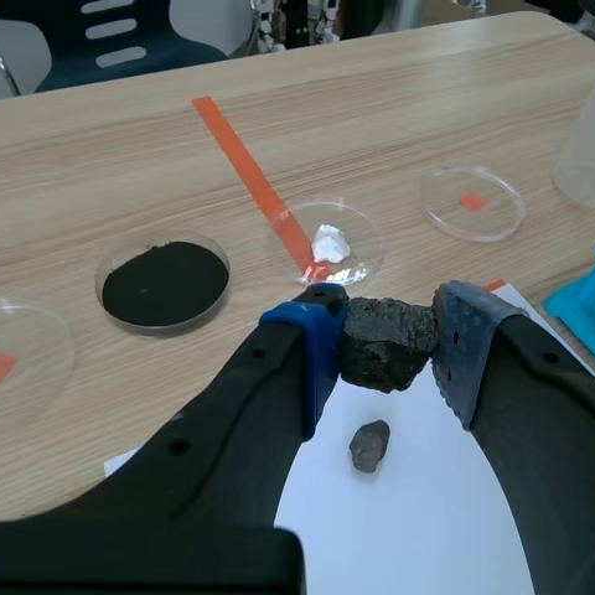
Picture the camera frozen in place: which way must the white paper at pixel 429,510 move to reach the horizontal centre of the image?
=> Left.
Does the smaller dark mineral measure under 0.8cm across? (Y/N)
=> N.
